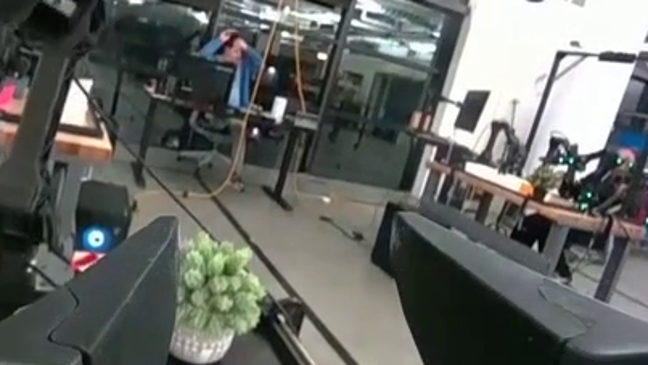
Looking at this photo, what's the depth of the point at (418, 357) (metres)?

Around 2.78 m

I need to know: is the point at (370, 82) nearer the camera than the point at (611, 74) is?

No

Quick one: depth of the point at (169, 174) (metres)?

Around 4.64 m

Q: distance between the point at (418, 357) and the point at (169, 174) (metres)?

Around 2.81 m

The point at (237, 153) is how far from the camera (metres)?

Around 4.82 m

